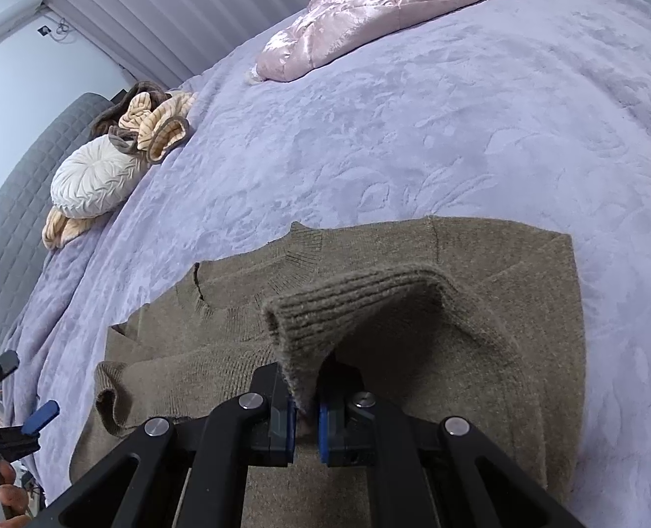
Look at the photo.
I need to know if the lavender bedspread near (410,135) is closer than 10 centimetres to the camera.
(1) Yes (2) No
2

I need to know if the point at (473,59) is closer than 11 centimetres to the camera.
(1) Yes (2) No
2

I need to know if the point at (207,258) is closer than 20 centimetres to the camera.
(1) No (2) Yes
1

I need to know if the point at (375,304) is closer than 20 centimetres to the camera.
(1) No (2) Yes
2

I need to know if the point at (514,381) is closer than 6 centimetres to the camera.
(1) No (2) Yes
1

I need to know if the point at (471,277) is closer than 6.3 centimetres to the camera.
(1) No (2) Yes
1

